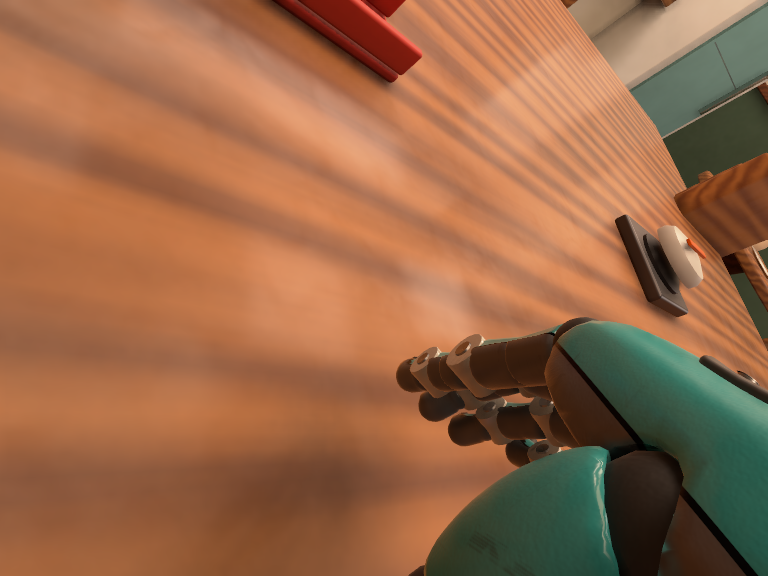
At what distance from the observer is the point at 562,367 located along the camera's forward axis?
7.5cm

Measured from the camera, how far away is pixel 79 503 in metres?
0.103

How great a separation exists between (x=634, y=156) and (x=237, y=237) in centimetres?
91.8

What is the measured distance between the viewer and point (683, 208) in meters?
1.049

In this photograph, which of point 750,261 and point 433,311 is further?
point 750,261

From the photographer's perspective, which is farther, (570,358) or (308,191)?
(308,191)

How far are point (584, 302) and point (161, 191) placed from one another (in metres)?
0.323

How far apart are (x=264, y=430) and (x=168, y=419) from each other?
2.8 cm

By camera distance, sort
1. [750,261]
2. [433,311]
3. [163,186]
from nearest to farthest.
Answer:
[163,186], [433,311], [750,261]

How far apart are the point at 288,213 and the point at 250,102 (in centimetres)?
4.9

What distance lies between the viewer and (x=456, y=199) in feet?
0.956

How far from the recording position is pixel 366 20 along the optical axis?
0.817ft

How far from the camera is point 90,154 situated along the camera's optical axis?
136mm

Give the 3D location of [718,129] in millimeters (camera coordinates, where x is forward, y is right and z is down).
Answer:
(4095, 2785, -1320)

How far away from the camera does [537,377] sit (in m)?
0.093

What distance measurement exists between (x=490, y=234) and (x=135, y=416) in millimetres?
235

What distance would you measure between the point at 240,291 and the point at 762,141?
4.911m

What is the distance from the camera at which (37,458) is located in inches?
3.98

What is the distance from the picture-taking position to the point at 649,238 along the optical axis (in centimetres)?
55.9

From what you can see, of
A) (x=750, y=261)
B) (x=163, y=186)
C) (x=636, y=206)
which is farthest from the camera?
(x=750, y=261)

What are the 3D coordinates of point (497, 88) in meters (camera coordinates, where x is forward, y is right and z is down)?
(0.445, 0.103, -0.181)

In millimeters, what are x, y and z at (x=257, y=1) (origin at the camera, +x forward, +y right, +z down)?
(226, -58, -131)
